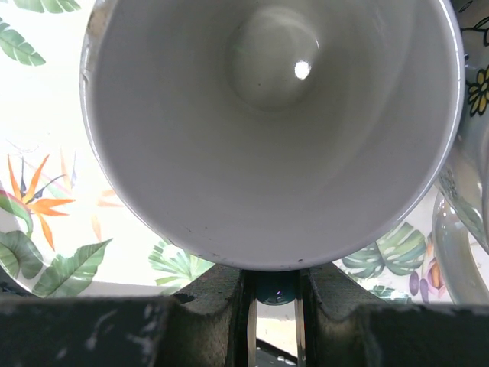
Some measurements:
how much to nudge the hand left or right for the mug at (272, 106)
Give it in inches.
Should be 0.1 inches left.
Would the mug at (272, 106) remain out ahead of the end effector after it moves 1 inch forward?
Yes
